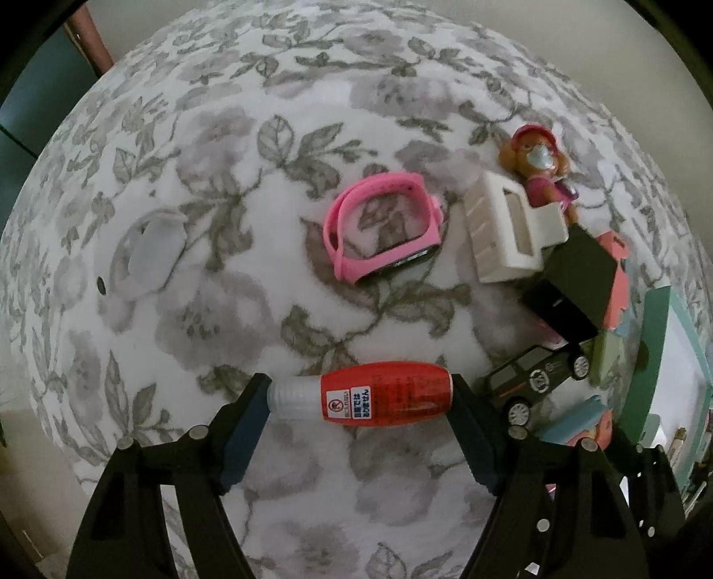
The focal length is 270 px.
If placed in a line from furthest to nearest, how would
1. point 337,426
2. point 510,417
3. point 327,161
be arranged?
1. point 327,161
2. point 337,426
3. point 510,417

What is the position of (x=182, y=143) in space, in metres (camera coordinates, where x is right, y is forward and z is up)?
(-0.126, 0.144, 0.119)

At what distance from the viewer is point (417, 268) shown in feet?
0.440

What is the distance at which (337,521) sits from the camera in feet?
0.372

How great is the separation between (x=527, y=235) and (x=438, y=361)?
7.9cm

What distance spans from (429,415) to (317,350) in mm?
59

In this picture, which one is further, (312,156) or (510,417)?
(312,156)

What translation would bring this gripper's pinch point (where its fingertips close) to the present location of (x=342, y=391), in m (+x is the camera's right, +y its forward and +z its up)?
(-0.005, -0.026, 0.001)

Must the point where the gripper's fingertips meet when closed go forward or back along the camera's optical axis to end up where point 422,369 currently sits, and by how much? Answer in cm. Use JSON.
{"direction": "back", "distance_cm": 2.7}

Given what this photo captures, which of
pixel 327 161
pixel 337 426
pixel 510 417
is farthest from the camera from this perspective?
pixel 327 161

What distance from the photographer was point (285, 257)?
13.4cm

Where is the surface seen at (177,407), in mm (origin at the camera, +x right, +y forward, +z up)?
(-98, 120, -56)

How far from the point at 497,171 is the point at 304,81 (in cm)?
14.6

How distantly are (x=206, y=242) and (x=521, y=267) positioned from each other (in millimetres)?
161

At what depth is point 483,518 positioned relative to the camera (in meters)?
0.113

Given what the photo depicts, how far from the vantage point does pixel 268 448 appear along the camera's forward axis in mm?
119

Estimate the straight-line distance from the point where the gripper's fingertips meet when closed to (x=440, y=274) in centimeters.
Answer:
6.7

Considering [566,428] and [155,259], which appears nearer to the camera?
[566,428]

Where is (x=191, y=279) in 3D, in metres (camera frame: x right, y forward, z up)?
(-0.090, 0.131, 0.014)

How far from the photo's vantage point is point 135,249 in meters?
0.131

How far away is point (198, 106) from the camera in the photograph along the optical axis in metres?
0.144

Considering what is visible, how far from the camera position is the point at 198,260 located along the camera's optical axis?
0.434ft

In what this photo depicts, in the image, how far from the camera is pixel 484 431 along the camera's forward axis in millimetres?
71

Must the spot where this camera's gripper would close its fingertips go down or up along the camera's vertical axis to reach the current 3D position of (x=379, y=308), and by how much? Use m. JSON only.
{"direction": "up", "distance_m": 0.033}

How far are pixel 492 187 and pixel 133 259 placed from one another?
0.689 ft

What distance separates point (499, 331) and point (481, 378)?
27 mm
